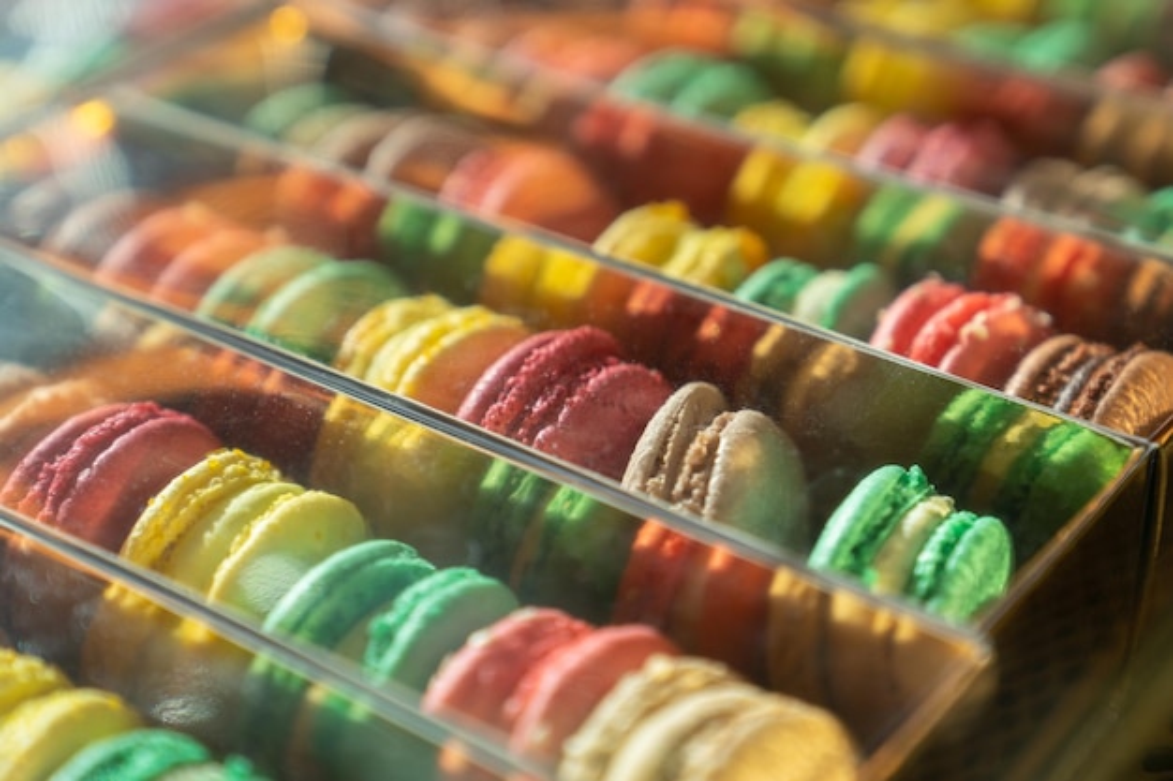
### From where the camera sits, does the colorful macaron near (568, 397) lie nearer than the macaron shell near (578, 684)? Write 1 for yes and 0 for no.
0

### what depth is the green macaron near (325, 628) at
42.3cm

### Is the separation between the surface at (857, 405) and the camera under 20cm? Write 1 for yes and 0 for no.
0

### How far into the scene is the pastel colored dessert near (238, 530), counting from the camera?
45.3cm

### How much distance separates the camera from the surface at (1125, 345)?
51.1cm

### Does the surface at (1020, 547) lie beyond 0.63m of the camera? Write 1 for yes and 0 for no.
0

